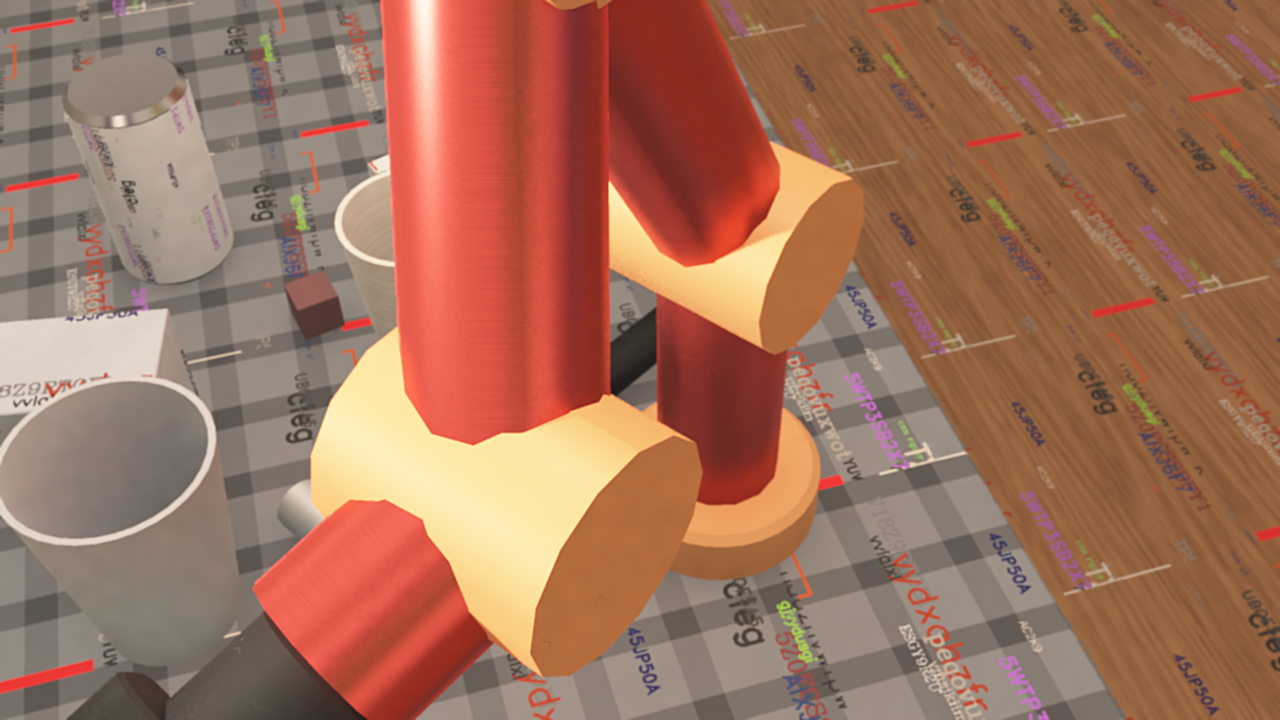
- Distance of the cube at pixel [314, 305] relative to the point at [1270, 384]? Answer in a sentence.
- The distance is about 123.8 centimeters.
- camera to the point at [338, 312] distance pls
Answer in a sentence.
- The camera is 78.8 centimeters from the point at [338, 312].
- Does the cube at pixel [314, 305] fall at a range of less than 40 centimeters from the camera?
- no
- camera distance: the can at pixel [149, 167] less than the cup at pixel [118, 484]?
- no
